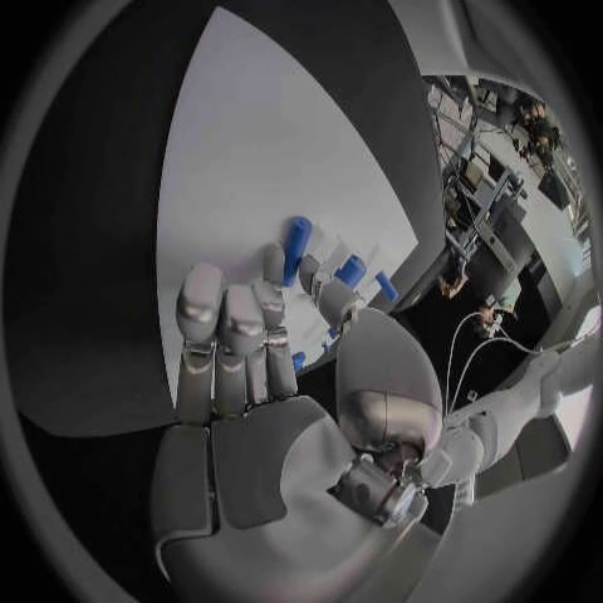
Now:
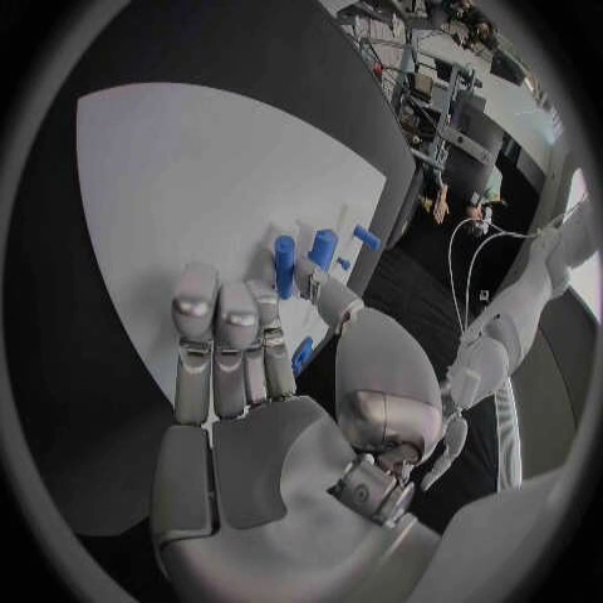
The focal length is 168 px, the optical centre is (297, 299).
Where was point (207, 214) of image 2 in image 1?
[274, 182]
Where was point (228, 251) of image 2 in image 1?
[274, 226]
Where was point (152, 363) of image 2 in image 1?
[164, 287]
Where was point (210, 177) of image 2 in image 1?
[289, 154]
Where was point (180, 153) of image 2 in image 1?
[275, 118]
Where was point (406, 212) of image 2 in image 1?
[423, 285]
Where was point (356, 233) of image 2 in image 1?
[377, 277]
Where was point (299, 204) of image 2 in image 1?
[344, 222]
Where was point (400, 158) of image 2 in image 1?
[434, 231]
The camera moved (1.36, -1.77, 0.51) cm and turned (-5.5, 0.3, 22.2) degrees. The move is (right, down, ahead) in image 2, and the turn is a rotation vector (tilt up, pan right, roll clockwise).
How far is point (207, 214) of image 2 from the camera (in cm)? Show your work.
In image 1: (274, 182)
Lens distortion: too large to triangulate
Estimated depth ≈ 8.3 cm
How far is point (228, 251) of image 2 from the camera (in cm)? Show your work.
In image 1: (274, 226)
Lens distortion: too large to triangulate
Estimated depth ≈ 10.7 cm
